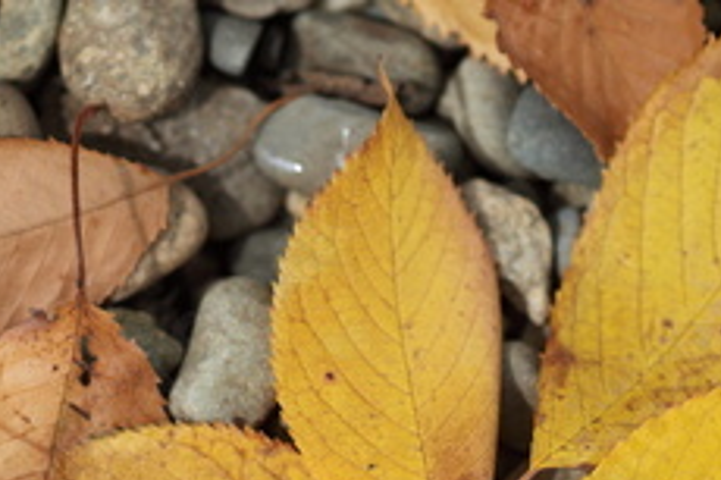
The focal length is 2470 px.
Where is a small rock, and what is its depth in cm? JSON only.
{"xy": [227, 359], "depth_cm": 37.6}
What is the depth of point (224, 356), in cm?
37.6
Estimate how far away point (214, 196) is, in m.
0.391
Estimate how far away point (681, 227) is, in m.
0.359
